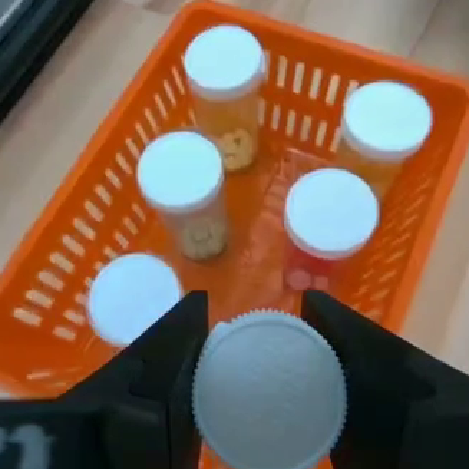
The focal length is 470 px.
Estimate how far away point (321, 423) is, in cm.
7.3
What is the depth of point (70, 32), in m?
0.25
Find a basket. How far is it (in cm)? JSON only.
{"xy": [32, 349], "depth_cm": 15.6}
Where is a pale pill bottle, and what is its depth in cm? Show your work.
Position in the image: (223, 56)
Opposite edges: (192, 98), (257, 98)
Apparent span = 257 − 192 = 65 px
Physical span ≈ 2.2 cm
Distance from the camera = focal length × physical span / apparent span = 470 × 2.2 / 65 = 15.9 cm
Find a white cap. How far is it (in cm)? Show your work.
Position in the image: (332, 202)
Opposite edges: (288, 193), (372, 234)
Apparent span = √((372 − 288)² + (234 − 193)²) = 93 px
Physical span ≈ 2.6 cm
Distance from the camera = focal length × physical span / apparent span = 470 × 2.6 / 93 = 13.1 cm
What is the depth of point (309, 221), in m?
0.13
